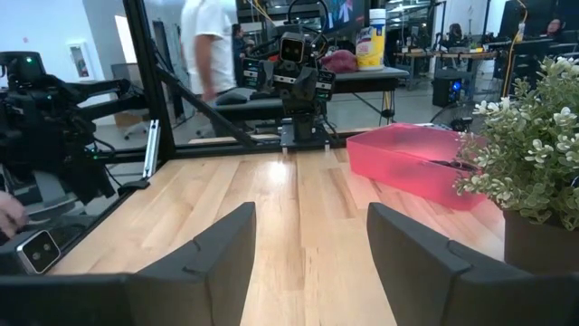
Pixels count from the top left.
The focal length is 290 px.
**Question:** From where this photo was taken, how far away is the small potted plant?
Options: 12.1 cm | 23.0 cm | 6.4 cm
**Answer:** 23.0 cm

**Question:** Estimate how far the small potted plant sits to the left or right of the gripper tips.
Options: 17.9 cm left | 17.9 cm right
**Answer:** 17.9 cm right

